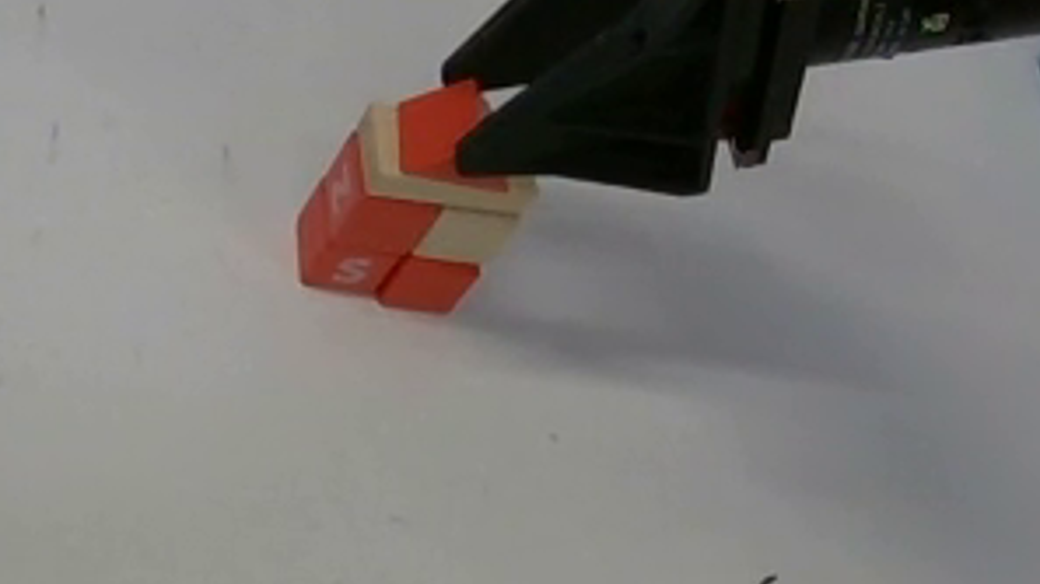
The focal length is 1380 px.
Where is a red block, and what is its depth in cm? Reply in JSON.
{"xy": [355, 232], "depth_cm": 47.4}
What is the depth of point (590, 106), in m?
0.410
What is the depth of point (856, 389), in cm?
59.7
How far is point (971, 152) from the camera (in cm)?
70.5
